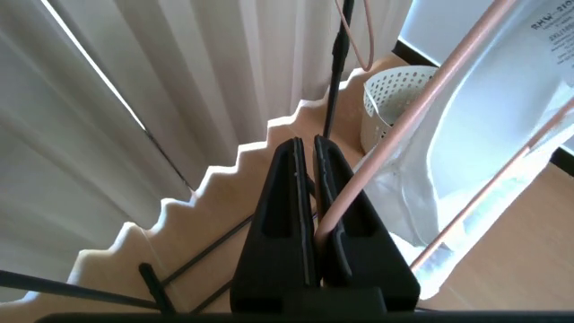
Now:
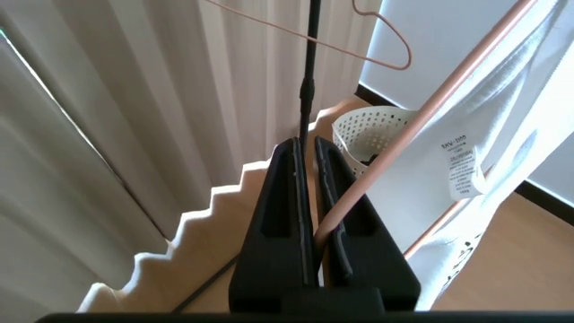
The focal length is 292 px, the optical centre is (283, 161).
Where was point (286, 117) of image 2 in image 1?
[315, 75]
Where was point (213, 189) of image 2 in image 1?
[239, 147]
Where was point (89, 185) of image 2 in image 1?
[118, 133]
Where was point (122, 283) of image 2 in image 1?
[150, 224]
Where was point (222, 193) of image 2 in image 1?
[249, 150]
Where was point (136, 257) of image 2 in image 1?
[162, 201]
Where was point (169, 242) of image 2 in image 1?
[192, 191]
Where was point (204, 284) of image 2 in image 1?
[225, 233]
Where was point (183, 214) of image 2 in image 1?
[209, 168]
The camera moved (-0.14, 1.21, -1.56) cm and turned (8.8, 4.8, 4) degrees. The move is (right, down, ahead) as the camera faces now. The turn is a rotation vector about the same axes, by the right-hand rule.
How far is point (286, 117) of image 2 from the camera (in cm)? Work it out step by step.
In image 1: (315, 75)
Lens distortion: small
With the camera's turn undone = (315, 75) rotated by (-8.8, -4.8, -4) degrees = (285, 121)
Parallax in y = 121 - 117 = 4 px, too small to triangulate
Depth: about 134.7 cm
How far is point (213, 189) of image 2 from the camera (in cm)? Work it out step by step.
In image 1: (239, 147)
Lens distortion: small
With the camera's turn undone = (239, 147) rotated by (-8.8, -4.8, -4) degrees = (214, 196)
Parallax in y = 196 - 189 = 7 px, too small to triangulate
Depth: about 127.9 cm
